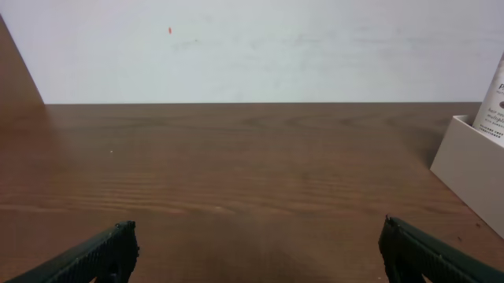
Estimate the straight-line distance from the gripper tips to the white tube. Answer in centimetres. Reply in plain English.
Measured from the fingertips, the white tube is 34.4 centimeters away.

